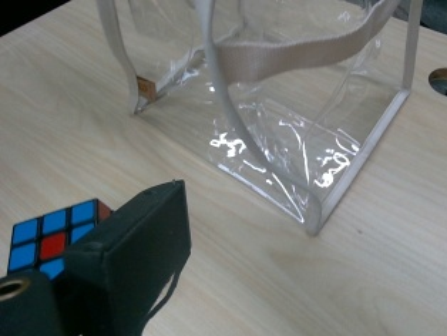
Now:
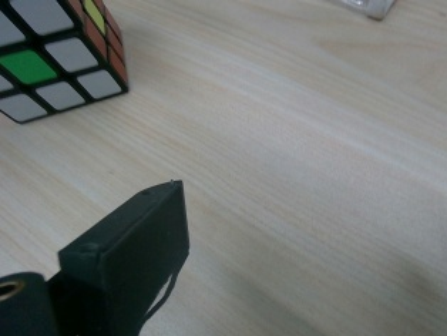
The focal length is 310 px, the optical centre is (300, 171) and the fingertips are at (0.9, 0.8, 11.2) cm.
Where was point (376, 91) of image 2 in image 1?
[303, 305]
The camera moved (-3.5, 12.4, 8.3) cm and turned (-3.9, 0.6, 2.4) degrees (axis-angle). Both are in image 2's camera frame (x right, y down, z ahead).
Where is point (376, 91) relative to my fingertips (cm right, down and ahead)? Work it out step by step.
In image 1: (303, 305)
Lens distortion: small
Without the rotation = (303, 305) rotated by (3.9, -0.6, -2.4) degrees = (305, 280)
Parallax in y = 280 - 91 = 189 px
Pixels from centre = 280 - 171 = 109 px
Depth = (focal length * move down - pixels from centre * move ahead) / parallax = (310 * 12.4 - 109 * 8.3) / 189 = (3844 - 904.7) / 189 = 2939.3 / 189 = 15.6 cm
Right of the camera = (x - centre x) * depth / focal length = (376 - 300) * 15.6 / 310 = 3.8 cm
Down from the camera = (y - centre y) * depth / focal length = (91 - 171) * 15.6 / 310 = -4.0 cm
From the fingertips = (right, down, depth) - fingertips = (3.8, -4.0, 15.6) - (0.9, 0.8, 11.2) = (2.9, -4.8, 4.4) cm
Between the fingers? no
